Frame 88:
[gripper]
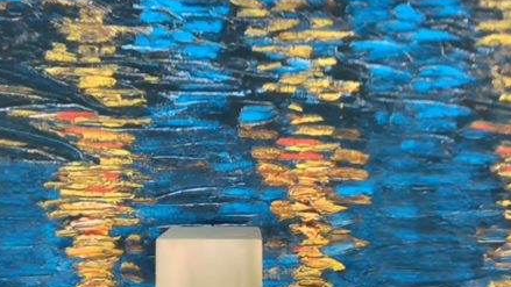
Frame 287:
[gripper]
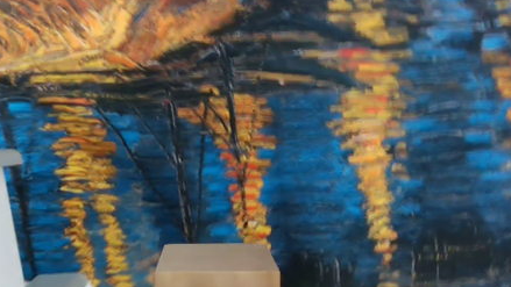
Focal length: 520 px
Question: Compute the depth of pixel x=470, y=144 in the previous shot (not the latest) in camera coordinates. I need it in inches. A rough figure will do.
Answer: 14

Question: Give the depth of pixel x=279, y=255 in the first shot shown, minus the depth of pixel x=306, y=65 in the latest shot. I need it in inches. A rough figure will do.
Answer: -5

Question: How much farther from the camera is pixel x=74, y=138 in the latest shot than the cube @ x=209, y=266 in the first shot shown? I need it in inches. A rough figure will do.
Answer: 7

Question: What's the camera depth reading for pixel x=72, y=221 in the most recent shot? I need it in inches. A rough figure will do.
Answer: 18

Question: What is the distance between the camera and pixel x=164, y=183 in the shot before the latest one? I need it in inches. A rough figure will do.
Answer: 13

